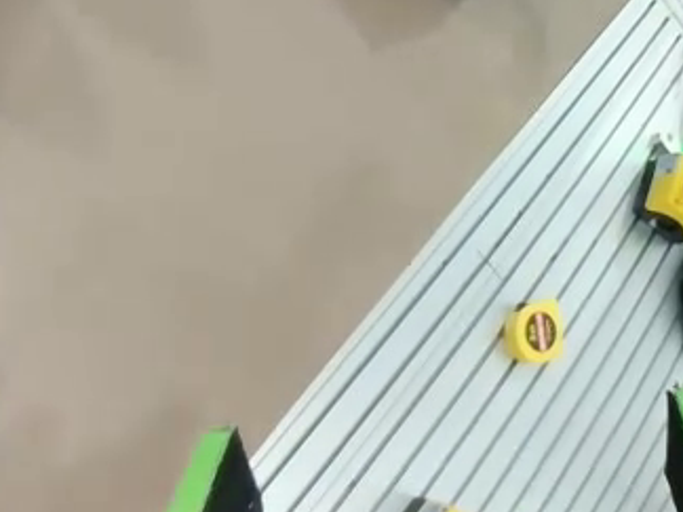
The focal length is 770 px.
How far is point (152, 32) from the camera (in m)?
0.45
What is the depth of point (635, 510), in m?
0.79
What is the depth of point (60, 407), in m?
0.38
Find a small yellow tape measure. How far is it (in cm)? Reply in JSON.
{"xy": [534, 331], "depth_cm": 72.7}
